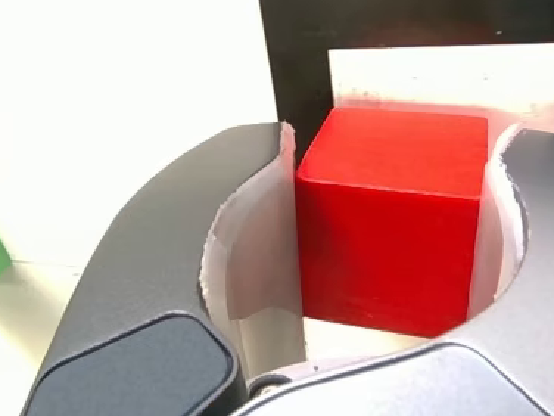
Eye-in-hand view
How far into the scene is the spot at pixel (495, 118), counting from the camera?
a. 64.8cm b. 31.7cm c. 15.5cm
c
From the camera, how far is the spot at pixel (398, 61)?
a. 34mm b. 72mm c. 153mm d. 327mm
c
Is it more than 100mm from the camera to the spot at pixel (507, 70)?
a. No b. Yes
b
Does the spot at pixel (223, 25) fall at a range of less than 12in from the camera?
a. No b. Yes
b
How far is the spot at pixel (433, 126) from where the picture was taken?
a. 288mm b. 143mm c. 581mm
b
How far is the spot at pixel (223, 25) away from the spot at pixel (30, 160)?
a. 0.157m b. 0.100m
b
